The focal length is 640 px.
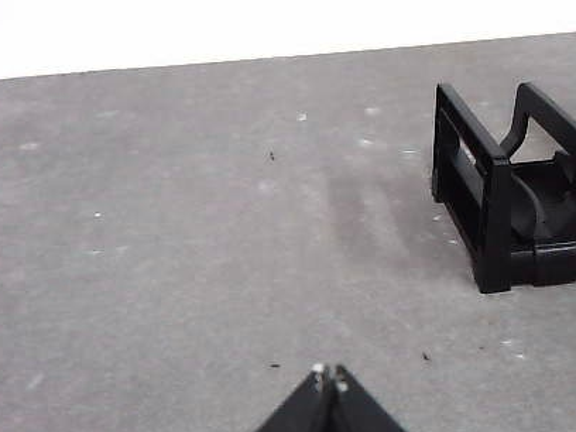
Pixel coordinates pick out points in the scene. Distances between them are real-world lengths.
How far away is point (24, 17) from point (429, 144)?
0.49 m

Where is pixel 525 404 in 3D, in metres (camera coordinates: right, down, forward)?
(0.104, 0.083, 0.271)

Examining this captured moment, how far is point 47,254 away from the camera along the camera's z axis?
415mm

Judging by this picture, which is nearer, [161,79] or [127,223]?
[127,223]

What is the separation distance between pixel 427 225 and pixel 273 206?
0.11 m

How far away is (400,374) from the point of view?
0.29m

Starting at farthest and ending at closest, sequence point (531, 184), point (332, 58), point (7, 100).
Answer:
point (332, 58), point (7, 100), point (531, 184)

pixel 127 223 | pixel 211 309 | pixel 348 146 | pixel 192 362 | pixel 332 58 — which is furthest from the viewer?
pixel 332 58

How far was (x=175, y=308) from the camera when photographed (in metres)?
0.35

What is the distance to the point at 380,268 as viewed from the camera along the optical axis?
371mm

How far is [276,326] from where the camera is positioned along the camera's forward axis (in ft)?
1.09

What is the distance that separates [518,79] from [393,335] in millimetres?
414

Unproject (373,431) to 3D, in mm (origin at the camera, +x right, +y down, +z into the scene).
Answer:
(13, 33, 97)

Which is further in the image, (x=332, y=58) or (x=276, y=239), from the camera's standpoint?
(x=332, y=58)

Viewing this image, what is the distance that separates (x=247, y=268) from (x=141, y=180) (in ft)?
0.52

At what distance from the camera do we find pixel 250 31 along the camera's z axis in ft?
2.51

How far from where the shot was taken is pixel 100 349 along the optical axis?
0.33m

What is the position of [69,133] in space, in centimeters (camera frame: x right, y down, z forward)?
(-19.5, -7.3, 59.8)

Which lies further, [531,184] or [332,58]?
[332,58]

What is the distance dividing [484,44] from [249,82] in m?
0.28

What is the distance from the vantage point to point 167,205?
462mm

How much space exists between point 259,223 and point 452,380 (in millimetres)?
183

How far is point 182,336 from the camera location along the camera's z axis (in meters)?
0.33
